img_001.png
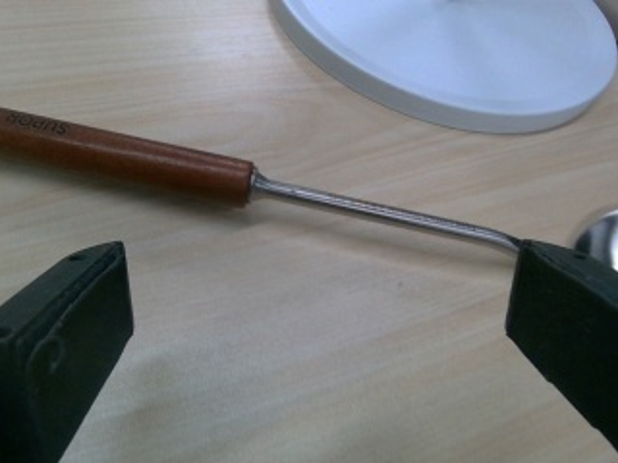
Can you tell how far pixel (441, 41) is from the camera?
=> Roughly 9.3 in from the viewpoint.
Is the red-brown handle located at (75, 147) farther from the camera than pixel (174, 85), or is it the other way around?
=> It would be pixel (174, 85).
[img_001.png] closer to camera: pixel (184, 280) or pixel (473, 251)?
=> Pixel (184, 280), it seems.
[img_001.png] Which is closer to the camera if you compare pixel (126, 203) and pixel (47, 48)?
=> The closer one is pixel (126, 203).
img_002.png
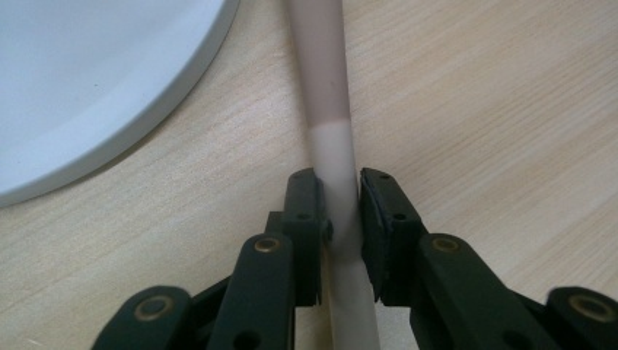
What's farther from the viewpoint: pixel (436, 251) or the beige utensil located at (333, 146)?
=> The beige utensil located at (333, 146) is further away.
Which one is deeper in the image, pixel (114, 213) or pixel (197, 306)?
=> Pixel (114, 213).
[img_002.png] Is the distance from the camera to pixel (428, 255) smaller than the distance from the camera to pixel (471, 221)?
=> Yes
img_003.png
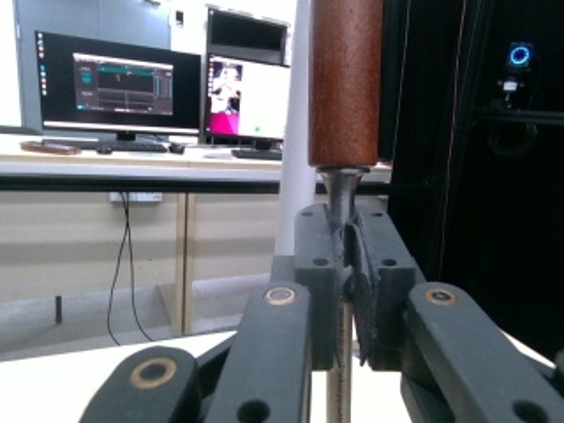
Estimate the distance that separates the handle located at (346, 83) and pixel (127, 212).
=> About 54.3 in.
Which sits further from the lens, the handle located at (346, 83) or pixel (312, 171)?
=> Pixel (312, 171), by depth.
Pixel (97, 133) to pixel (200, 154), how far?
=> It comes to 16.5 in.
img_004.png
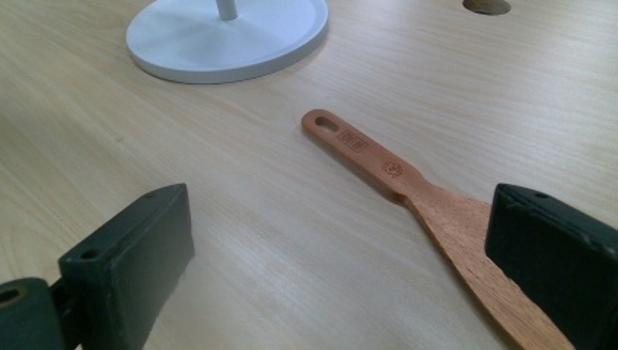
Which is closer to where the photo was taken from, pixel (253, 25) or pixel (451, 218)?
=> Pixel (451, 218) is the nearer one.
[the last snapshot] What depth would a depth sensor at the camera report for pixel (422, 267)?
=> Somewhere near 6.3 in.
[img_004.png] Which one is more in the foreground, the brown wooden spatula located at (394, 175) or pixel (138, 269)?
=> Pixel (138, 269) is closest.
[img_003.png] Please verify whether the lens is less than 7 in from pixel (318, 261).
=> Yes
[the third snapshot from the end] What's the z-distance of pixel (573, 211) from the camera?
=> That's 5.0 in.
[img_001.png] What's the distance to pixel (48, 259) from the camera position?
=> Estimated at 5.5 in.
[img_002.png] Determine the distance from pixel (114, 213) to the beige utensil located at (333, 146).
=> Just about 3.0 in.
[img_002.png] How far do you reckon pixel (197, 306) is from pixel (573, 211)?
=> Around 5.7 in.
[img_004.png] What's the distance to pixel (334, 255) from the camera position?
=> That's 6.6 in.
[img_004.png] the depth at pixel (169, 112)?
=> 9.8 in.
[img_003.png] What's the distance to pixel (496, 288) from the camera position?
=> Roughly 53.6 in.
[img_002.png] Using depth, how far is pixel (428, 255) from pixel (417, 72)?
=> About 3.3 in, straight-line.
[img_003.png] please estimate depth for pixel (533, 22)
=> I'd say 46.8 in.
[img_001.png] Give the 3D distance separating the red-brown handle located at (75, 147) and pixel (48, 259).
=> It's about 1.6 in.
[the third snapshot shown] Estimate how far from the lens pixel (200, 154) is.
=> Around 62.2 in.
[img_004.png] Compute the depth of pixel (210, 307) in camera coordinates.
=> Estimated at 6.0 in.
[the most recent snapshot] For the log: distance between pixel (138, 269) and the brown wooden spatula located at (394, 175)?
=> It comes to 6.0 in.
